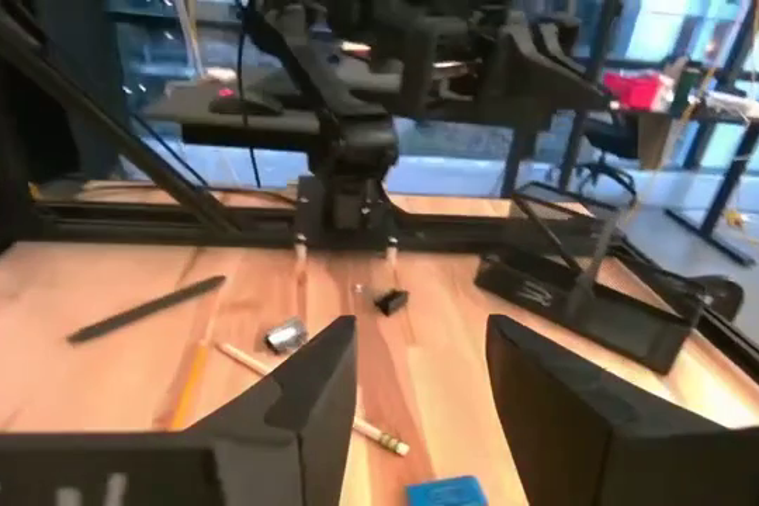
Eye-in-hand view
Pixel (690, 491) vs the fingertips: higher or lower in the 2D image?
Pixel (690, 491) is lower in the 2D image.
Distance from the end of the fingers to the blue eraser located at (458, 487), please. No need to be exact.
222 mm in a straight line.
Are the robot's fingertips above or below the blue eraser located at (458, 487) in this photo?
The robot's fingertips appear above the blue eraser located at (458, 487) in the photo.
